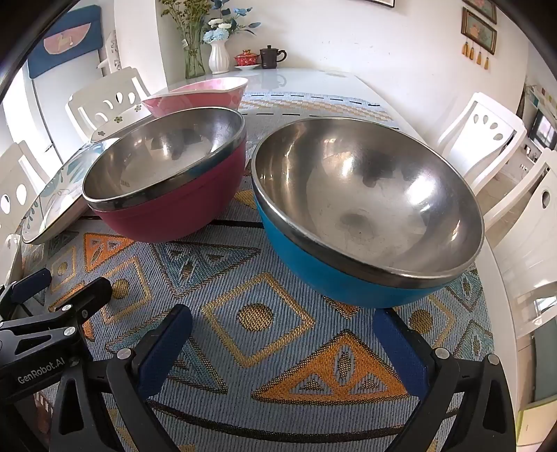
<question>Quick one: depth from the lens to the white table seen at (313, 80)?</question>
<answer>48.2 cm</answer>
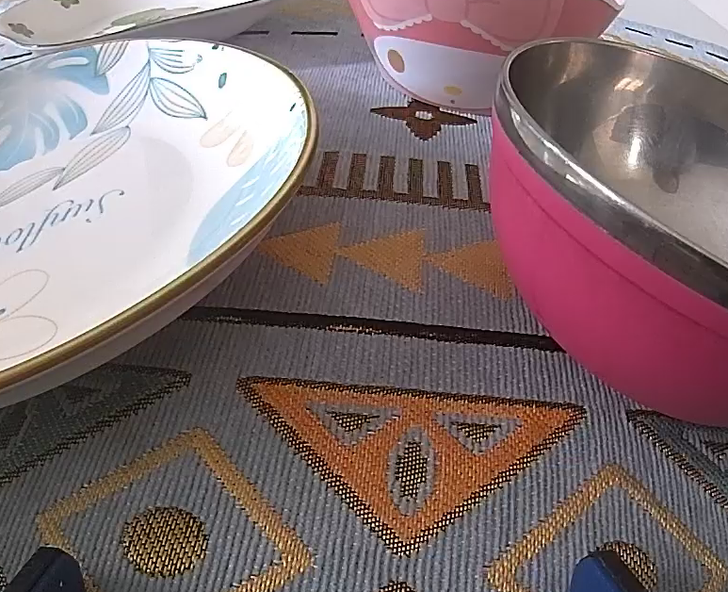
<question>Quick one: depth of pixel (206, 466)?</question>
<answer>12.1 cm</answer>
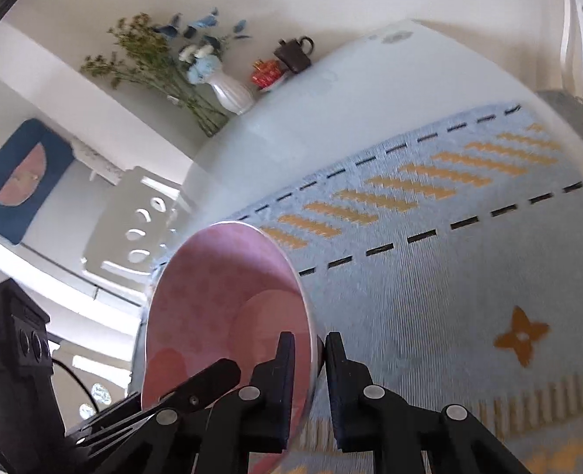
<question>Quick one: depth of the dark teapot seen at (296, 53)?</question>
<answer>62.9 cm</answer>
